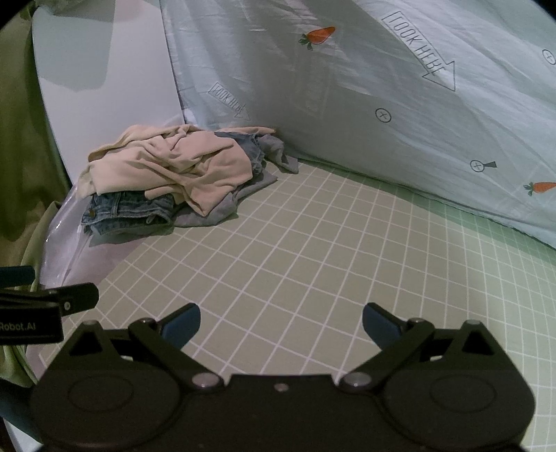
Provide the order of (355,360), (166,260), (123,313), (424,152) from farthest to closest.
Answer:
(424,152) > (166,260) > (123,313) > (355,360)

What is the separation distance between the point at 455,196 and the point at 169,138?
602 millimetres

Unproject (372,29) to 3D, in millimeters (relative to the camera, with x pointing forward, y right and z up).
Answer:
(306, 152, 357)

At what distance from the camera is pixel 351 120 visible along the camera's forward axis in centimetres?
46.5

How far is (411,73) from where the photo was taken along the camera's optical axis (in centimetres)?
32.7

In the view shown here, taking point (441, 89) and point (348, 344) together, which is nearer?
point (348, 344)

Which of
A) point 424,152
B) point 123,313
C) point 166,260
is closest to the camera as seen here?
point 123,313

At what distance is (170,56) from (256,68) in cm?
30.6

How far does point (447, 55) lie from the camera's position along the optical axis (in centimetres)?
27.2

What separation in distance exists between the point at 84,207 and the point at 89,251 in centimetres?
10.6

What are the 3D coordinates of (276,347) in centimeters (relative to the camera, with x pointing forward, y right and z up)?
(27.3, -0.7, -11.9)

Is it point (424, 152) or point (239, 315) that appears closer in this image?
point (239, 315)

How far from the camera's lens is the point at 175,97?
0.627m

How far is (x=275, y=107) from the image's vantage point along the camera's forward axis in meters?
0.528

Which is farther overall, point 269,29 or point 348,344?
point 269,29

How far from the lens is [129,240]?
1.346ft

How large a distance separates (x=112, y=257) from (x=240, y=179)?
0.281 metres

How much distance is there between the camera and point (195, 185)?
41.7 centimetres

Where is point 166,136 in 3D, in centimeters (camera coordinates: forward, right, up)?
(44.5, -22.9, 20.8)

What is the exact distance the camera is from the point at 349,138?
1.648 feet

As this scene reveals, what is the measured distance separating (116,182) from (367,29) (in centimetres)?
49.9

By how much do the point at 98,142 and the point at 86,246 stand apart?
0.274 meters

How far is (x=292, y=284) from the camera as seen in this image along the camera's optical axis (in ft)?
1.111
